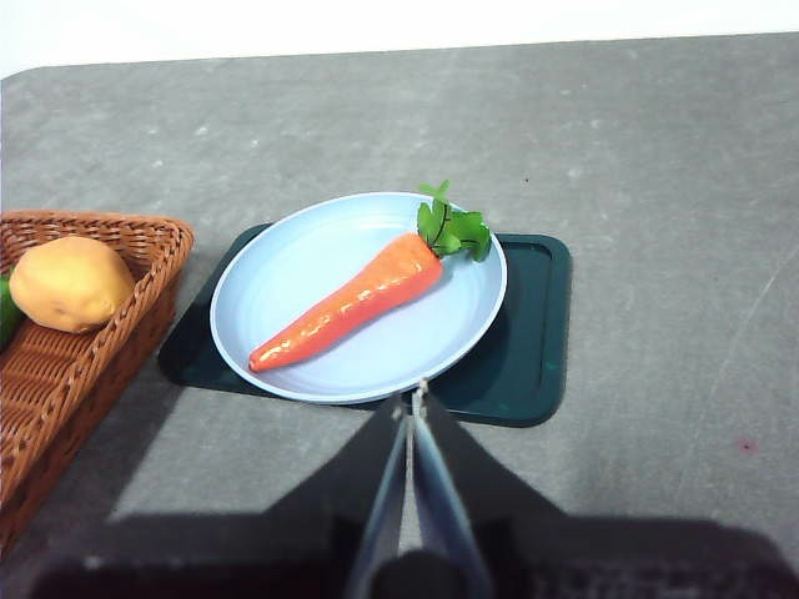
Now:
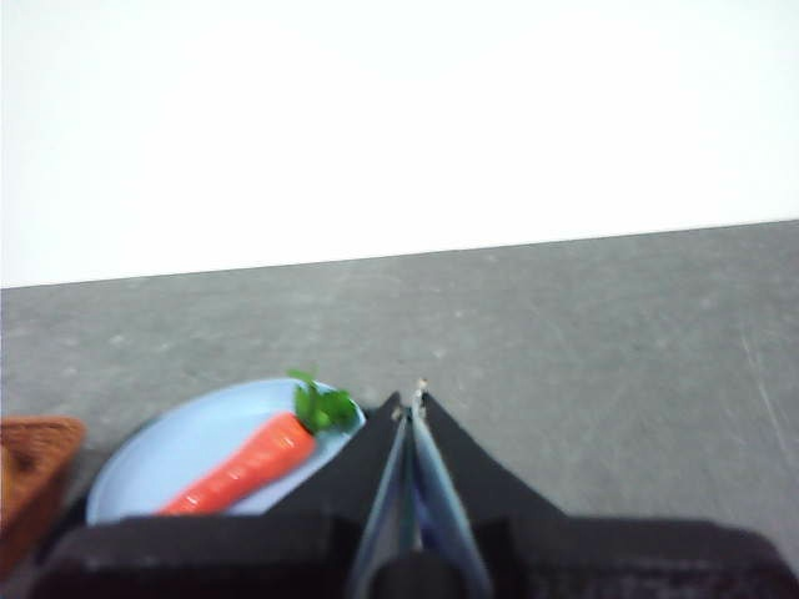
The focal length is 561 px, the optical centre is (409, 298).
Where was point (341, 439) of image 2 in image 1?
[470, 268]
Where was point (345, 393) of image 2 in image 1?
[475, 215]
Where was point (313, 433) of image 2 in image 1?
[440, 258]
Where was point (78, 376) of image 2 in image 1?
[166, 170]
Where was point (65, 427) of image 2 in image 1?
[171, 229]
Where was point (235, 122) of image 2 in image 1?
out of view
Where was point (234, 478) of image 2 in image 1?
[360, 300]
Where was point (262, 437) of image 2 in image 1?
[388, 258]
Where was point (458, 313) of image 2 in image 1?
[595, 124]
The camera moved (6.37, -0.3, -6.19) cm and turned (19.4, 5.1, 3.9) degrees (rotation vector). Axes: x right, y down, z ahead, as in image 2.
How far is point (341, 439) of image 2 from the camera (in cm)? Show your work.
In image 1: (470, 268)
Lens distortion: small
With the camera's turn undone = (470, 268) rotated by (-19.4, -5.1, -3.9) degrees = (425, 459)
Shift in x = 425 − 341 = 84 px
Pixels from centre = 425 − 409 = 16 px
Depth = (focal length × move right − pixels from centre × move ahead) ÷ shift = (561 × 6.37 − 16 × (-6.19)) ÷ 84 = (3573.57 − (-99.04)) ÷ 84 = 3672.61 ÷ 84 = 43.7 cm
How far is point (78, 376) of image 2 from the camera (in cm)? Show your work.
In image 1: (166, 170)
Lens distortion: small
With the camera's turn undone = (166, 170) rotated by (-19.4, -5.1, -3.9) degrees = (106, 380)
Shift in x = 106 − 78 = 28 px
Pixels from centre = 106 − 409 = -303 px
Depth = (focal length × move right − pixels from centre × move ahead) ÷ shift = (561 × 6.37 − (-303) × (-6.19)) ÷ 28 = (3573.57 − 1875.57) ÷ 28 = 1698 ÷ 28 = 60.6 cm
